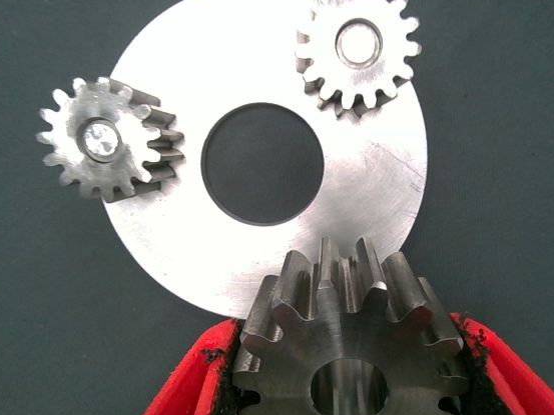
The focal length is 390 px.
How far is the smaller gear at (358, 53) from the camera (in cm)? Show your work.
Real span ≈ 4.1 cm
Opposite edges: (296, 53), (419, 53)
Span in pixels = 419 − 296 = 123 px
Distance = focal length × real span / span in pixels = 390 × 4.1 / 123 = 13.0 cm
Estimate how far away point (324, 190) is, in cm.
16.2
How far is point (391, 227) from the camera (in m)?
0.165
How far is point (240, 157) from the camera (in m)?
0.163
